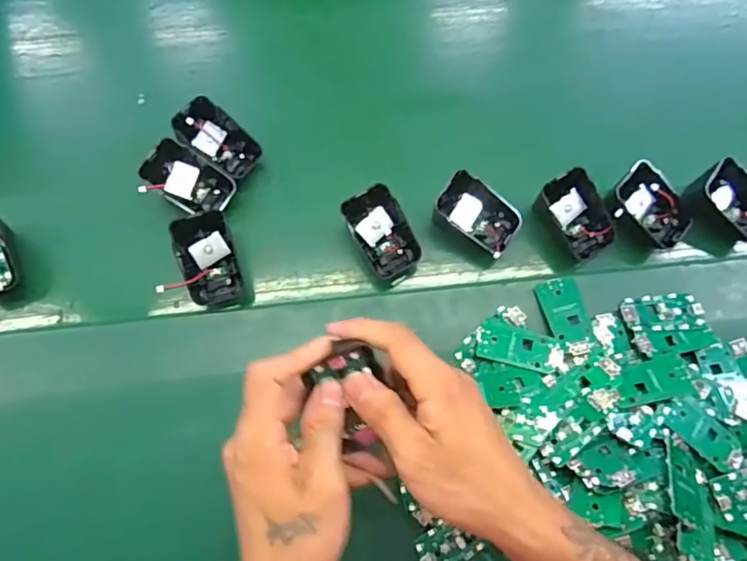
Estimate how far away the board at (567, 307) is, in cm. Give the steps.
Edges: (551, 279), (576, 344)
Real size ≈ 5.5 cm
Apparent size = √((576 − 551)² + (344 − 279)²) = 70 px
Focal length ≈ 540 px
Depth = focal length × real size / apparent size = 540 × 5.5 / 70 = 42.4 cm
